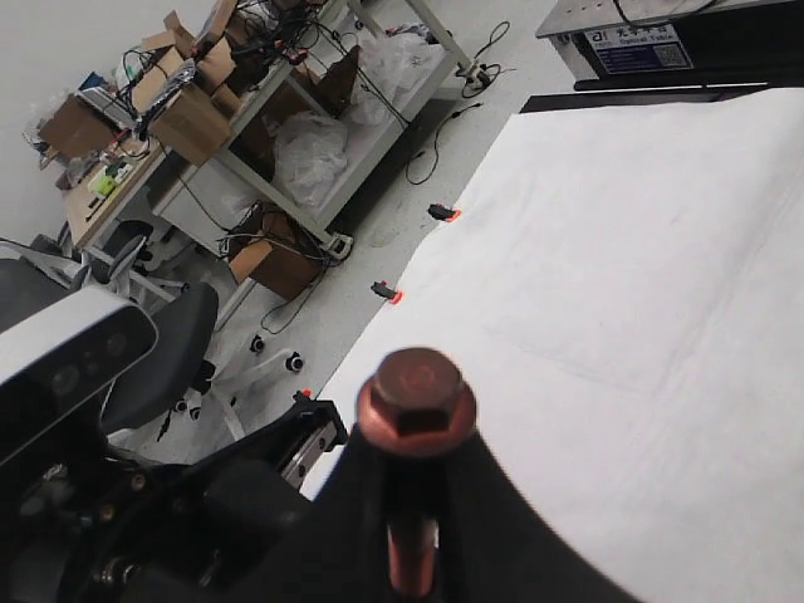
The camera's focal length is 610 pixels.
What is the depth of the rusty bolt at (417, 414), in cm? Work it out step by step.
Physical size ≈ 1.8 cm
Endpoints: (417, 348), (417, 456)
Size in the image = 456 - 348 = 108 px
Depth = focal length · physical size / size in the image = 610 · 1.8 / 108 = 10.2 cm
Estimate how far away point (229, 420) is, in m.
2.319
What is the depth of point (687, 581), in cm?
37.4
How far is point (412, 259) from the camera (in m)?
0.787
